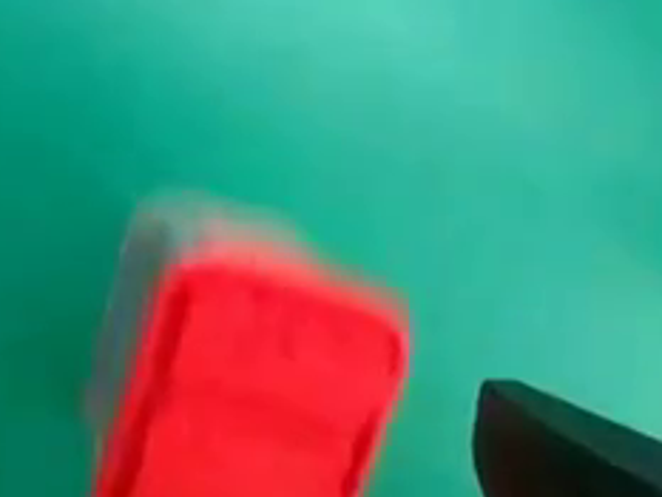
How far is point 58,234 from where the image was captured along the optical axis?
0.23 meters

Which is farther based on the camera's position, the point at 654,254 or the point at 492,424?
the point at 654,254

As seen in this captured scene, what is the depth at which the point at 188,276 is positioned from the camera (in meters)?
0.15

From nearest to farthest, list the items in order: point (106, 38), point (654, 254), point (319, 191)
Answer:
point (106, 38), point (319, 191), point (654, 254)

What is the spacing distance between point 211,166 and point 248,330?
94 mm

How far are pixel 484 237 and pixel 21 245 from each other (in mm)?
124

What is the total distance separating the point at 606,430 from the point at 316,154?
157 millimetres

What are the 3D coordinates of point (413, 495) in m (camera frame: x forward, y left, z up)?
(0.270, -0.022, -0.070)

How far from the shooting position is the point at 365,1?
241 millimetres

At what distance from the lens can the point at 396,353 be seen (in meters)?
0.16

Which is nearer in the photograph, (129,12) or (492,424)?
(492,424)

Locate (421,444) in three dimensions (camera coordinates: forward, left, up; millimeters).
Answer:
(268, -24, -55)

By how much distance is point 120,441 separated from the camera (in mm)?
152

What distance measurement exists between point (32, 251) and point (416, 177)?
10.3cm

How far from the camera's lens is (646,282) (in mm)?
277

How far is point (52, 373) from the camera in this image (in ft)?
0.77

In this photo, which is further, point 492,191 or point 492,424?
point 492,191

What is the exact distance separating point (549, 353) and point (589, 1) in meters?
0.10

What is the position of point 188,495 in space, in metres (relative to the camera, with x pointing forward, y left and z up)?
(0.154, 0.024, -0.042)

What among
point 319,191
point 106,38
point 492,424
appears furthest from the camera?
point 319,191

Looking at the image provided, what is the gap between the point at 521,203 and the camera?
10.34 inches

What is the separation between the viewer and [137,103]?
229 mm

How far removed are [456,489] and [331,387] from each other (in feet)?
0.42
